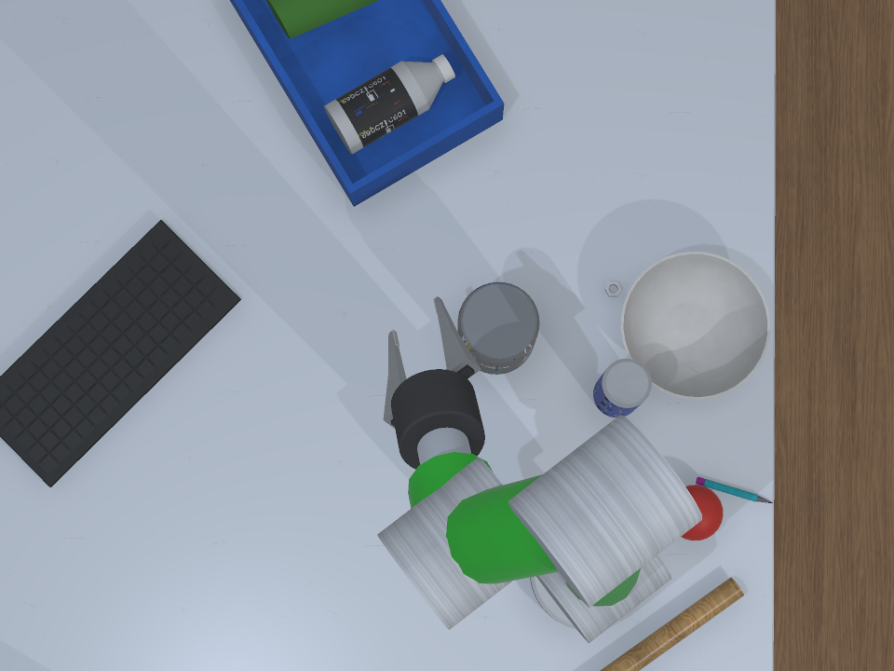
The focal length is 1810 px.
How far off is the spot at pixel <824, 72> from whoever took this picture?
295 centimetres

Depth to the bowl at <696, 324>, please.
206 centimetres

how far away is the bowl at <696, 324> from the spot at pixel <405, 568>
70 centimetres

